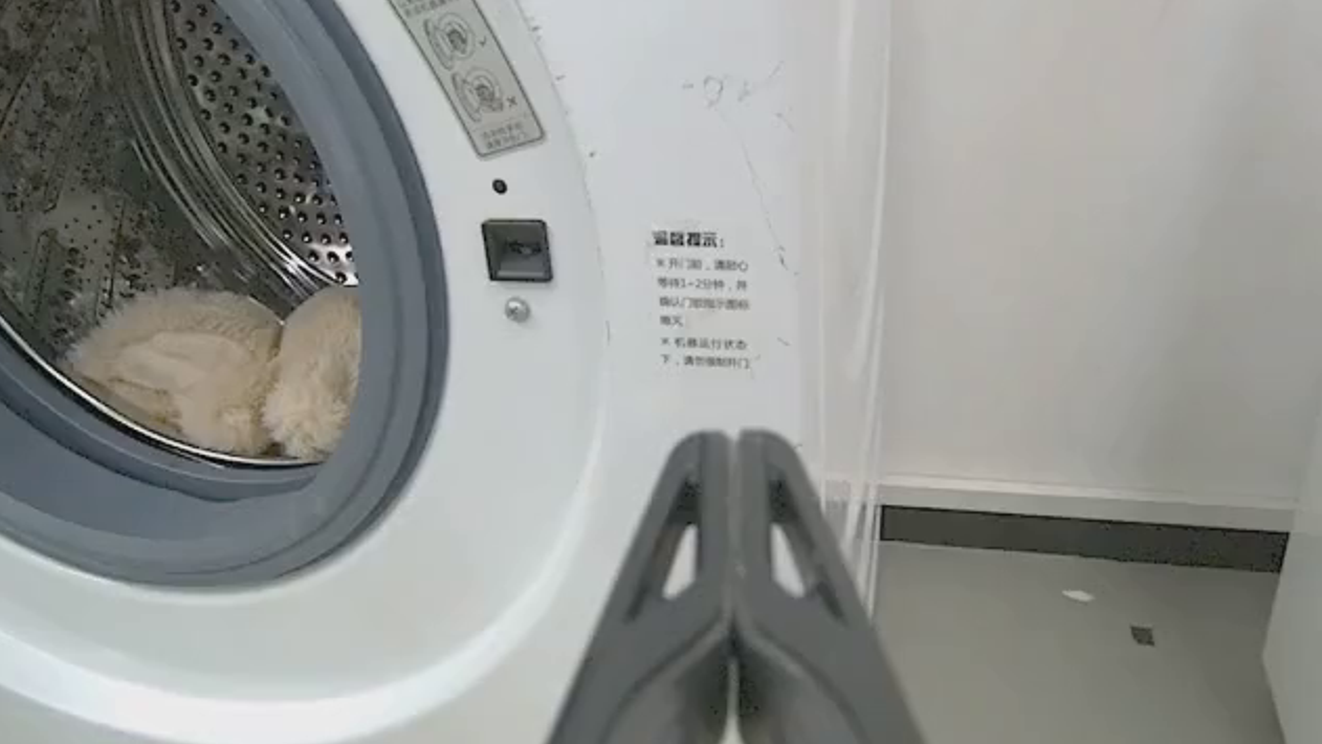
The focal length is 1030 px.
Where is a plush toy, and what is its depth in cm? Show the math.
Pixel: (174, 357)
Edges: (66, 356), (274, 377)
Size in pixels = √((274 - 66)² + (377 - 356)²) = 209 px
Real size ≈ 12.2 cm
Depth = focal length · real size / size in pixels = 1030 · 12.2 / 209 = 60.1 cm
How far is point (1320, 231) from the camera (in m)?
0.76
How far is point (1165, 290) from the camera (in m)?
0.81
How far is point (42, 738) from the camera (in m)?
0.53
